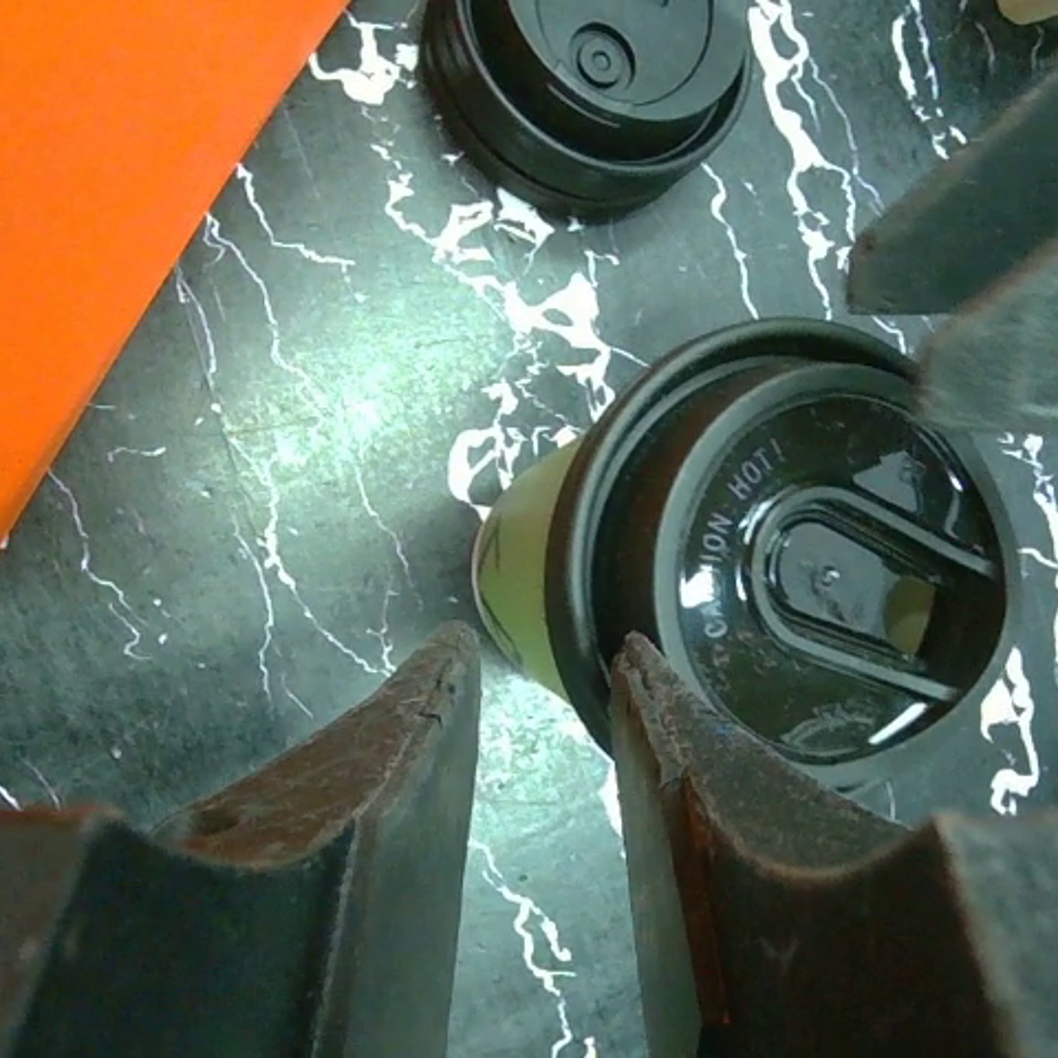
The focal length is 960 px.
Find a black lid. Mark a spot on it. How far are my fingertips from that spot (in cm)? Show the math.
Where the fingertips would meet: at (540, 651), depth ≈ 14.9 cm
Black lid: at (589, 89), depth ≈ 23.5 cm
Ahead = object depth − fingertip depth = 23.5 − 14.9 = 8.6 cm
Right of the fingertips ≈ 1.1 cm
Down from the fingertips ≈ -12.9 cm
Distance = √(ahead² + right² + down²) = √(8.6² + 1.1² + (-12.9)²) = 15.5 cm
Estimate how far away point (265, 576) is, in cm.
24.5
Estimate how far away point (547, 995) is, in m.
0.267
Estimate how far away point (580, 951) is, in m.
0.270
